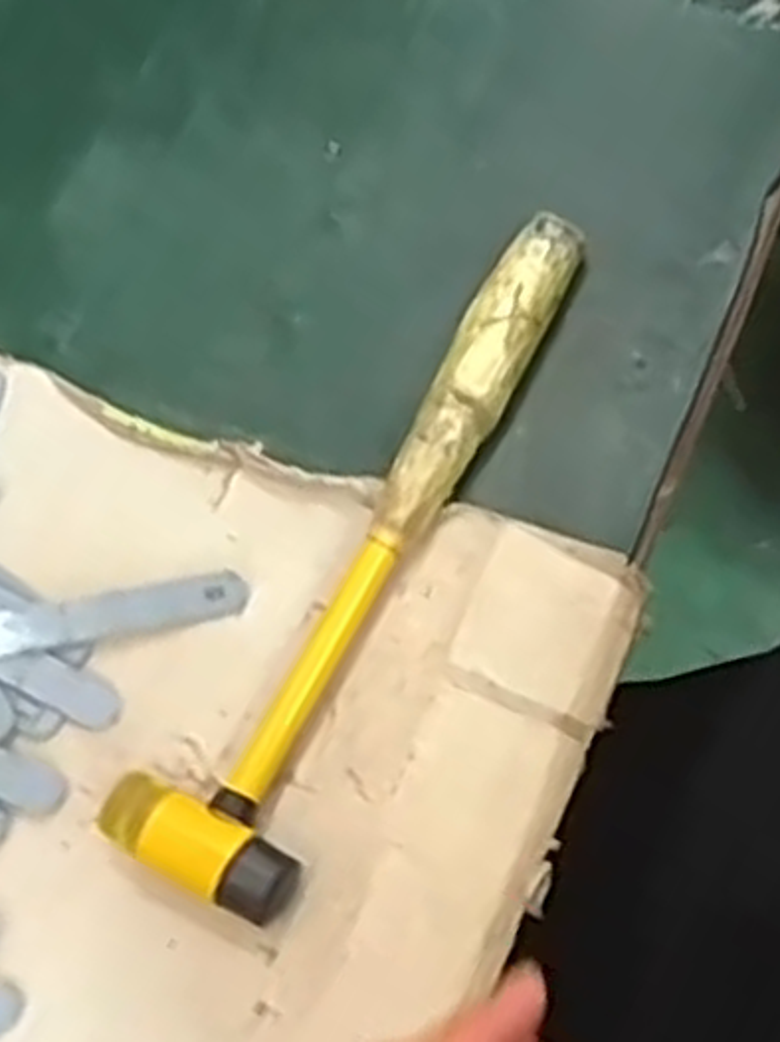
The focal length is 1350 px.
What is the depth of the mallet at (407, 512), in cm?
46.6
